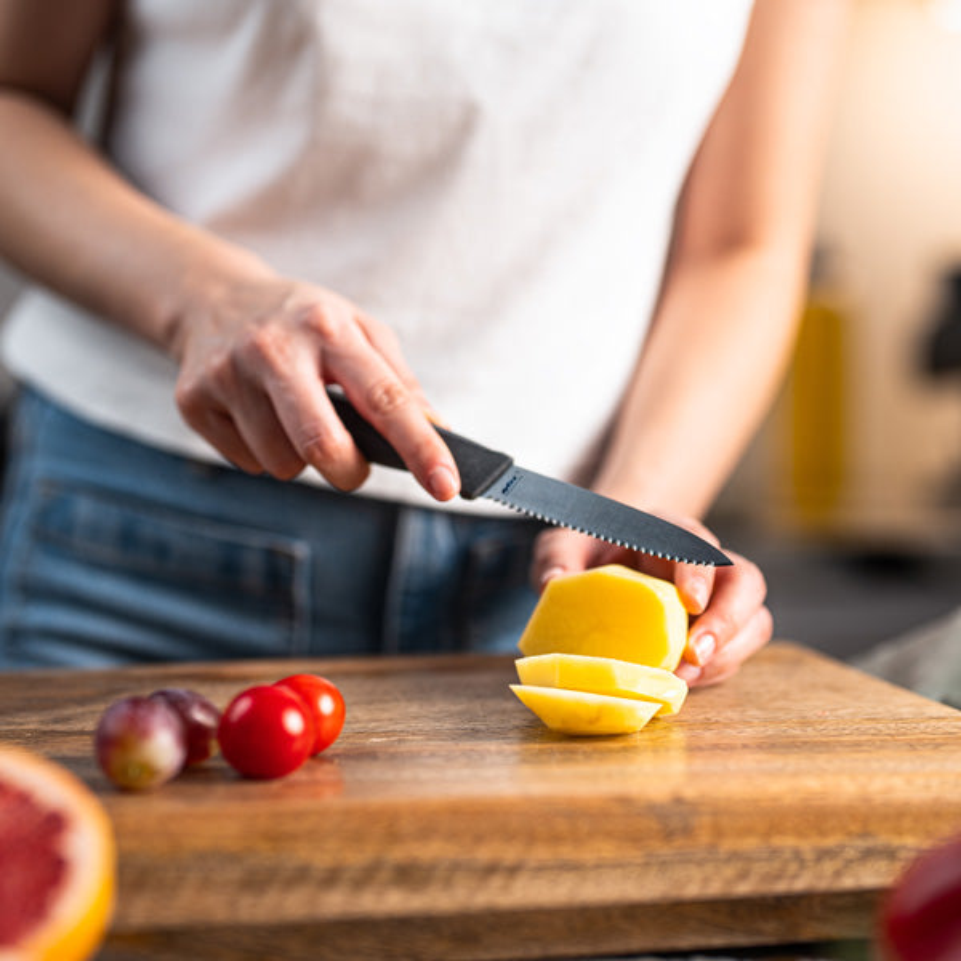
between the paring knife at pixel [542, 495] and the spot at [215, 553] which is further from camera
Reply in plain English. Between the paring knife at pixel [542, 495] and the spot at [215, 553], the object deeper in the scene is the spot at [215, 553].
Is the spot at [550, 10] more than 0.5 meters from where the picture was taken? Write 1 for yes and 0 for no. 1
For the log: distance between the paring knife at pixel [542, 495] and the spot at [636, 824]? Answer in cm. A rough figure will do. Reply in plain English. distance from the paring knife at pixel [542, 495] to the spot at [636, 824] is roughly 18 centimeters
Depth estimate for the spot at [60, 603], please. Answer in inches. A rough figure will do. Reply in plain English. In this image, the depth of the spot at [60, 603] is roughly 36 inches.
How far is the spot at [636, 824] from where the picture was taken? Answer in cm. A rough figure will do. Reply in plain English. The spot at [636, 824] has a depth from the camera of 61 centimeters.
